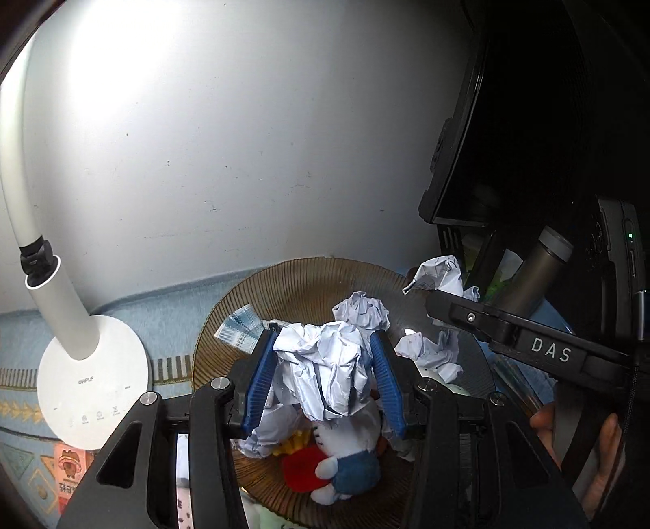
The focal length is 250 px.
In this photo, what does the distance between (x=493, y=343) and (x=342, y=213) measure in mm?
247

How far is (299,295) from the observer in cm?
27.8

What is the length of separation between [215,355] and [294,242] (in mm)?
169

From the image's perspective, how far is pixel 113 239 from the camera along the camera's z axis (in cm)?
19.1

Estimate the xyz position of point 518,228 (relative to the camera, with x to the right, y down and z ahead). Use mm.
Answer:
(313, -69, 305)

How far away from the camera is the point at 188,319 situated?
0.851ft

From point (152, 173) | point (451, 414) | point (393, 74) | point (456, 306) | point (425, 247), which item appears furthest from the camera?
point (425, 247)

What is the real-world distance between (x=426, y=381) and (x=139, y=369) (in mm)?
242

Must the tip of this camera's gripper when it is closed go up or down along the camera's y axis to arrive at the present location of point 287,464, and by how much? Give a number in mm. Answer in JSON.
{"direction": "down", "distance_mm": 104}

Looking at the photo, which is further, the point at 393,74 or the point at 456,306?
the point at 393,74

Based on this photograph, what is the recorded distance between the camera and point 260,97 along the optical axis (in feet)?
0.594

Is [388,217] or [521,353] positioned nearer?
[521,353]

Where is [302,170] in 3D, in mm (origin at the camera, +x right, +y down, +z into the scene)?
(-21, -107, 249)

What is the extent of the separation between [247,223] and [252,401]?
219 millimetres

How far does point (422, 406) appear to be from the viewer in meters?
0.070

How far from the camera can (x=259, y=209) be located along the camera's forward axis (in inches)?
10.12

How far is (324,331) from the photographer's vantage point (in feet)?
0.346

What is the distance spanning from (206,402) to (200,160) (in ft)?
0.681

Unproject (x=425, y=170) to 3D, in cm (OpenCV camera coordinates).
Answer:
(14.9, -14.6, 32.0)

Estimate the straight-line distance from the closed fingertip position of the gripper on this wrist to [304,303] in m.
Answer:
0.152

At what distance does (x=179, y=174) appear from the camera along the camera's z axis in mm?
193

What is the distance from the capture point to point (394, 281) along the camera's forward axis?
0.295 m

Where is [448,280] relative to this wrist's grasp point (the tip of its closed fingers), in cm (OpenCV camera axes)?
(8.8, -2.9, 2.8)

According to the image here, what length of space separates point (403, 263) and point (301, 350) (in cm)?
37.5

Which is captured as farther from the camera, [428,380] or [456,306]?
[456,306]

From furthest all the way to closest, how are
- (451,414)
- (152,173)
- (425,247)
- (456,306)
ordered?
(425,247)
(152,173)
(456,306)
(451,414)

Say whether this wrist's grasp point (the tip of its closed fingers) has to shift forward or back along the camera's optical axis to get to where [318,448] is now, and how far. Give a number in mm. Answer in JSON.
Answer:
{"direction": "forward", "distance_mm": 21}
